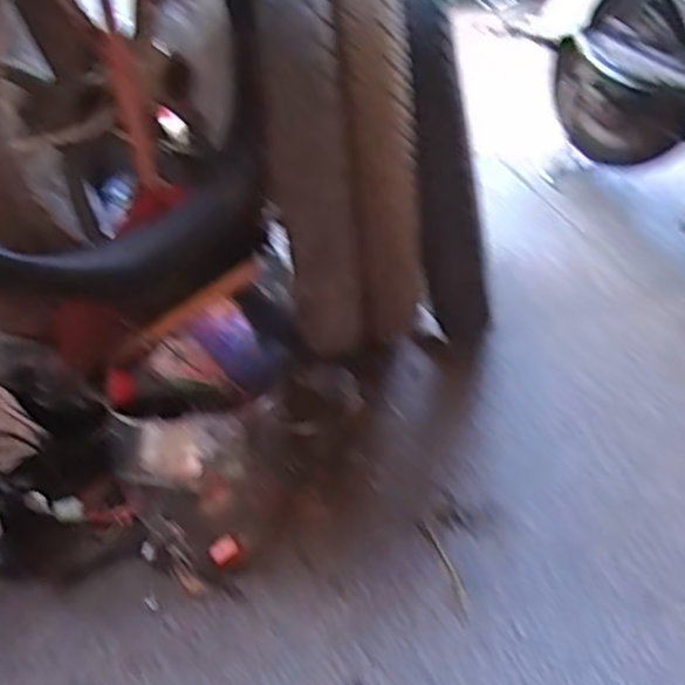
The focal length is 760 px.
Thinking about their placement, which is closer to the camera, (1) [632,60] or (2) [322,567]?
(2) [322,567]

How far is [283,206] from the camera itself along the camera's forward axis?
81.1 cm

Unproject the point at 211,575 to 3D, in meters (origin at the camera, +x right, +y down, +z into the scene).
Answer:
(-0.155, 0.269, 0.892)

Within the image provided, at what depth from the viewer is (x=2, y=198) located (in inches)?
31.92

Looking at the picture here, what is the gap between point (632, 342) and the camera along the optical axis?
3.967 ft

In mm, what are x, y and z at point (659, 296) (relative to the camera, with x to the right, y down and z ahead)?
(497, -76, 1263)

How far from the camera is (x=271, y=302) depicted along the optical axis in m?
1.074

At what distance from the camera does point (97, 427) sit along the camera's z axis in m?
0.943

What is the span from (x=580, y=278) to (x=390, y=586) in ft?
2.119

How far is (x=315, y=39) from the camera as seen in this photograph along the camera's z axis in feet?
2.574

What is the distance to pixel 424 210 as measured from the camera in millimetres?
983

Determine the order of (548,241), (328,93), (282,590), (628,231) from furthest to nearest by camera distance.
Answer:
(628,231)
(548,241)
(282,590)
(328,93)

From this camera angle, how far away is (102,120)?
36.19 inches

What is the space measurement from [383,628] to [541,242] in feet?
2.517

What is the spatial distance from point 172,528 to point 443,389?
46.9 cm

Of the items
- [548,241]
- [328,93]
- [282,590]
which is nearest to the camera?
[328,93]

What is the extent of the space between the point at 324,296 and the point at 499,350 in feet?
1.385

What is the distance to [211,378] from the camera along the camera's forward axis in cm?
99.5

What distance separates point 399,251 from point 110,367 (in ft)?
1.251

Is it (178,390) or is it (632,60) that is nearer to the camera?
(178,390)

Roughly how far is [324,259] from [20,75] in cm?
46.9

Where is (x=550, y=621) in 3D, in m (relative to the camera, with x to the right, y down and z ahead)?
(0.225, 0.305, 0.890)

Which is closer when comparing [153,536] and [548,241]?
[153,536]
